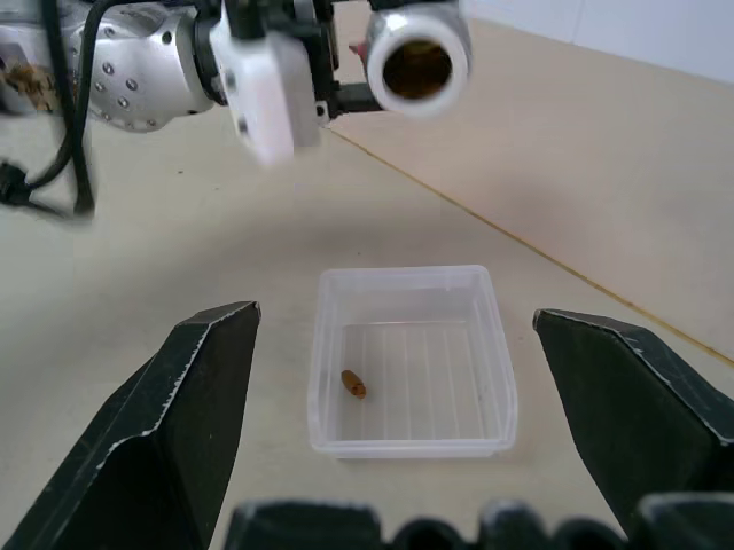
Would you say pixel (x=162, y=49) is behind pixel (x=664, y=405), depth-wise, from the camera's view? Yes
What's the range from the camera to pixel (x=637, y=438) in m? 0.071 m
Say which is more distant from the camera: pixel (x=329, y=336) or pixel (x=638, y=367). Pixel (x=329, y=336)
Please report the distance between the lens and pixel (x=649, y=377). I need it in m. 0.067 m
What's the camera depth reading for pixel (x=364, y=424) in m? 0.251 m
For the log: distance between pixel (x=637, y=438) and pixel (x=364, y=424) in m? 0.193 m
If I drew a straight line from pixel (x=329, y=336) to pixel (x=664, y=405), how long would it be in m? 0.232 m
